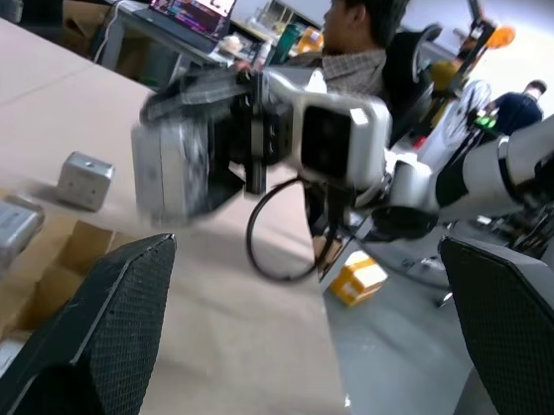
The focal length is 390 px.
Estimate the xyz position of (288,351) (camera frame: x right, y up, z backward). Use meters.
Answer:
(0.009, -0.118, -0.316)

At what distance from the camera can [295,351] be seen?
0.320 meters

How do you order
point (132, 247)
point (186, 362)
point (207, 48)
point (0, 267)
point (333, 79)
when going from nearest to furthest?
point (132, 247) < point (0, 267) < point (186, 362) < point (333, 79) < point (207, 48)

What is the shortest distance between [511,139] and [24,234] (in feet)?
1.285

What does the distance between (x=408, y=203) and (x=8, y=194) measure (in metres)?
0.318

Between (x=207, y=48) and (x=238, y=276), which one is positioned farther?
(x=207, y=48)

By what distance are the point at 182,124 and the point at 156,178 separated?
0.082ft

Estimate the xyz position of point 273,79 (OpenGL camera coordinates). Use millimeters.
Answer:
(-2, 76, -235)

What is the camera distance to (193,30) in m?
1.472

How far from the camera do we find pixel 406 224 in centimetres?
36.2

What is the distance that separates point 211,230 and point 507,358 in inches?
13.82

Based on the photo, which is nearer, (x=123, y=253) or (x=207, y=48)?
(x=123, y=253)

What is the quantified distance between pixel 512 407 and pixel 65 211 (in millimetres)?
339

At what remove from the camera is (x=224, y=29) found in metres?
1.491

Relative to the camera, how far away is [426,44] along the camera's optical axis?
103.3cm

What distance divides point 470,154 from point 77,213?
14.37 inches

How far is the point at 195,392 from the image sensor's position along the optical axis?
243 millimetres

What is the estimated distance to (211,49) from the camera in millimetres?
1401

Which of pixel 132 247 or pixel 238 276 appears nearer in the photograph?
pixel 132 247

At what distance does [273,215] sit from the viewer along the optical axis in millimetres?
509

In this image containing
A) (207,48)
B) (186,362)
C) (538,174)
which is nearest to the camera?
(186,362)

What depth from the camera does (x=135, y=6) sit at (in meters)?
1.393

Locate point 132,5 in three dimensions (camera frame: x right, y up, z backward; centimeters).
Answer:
(-50.8, 71.3, -138.2)
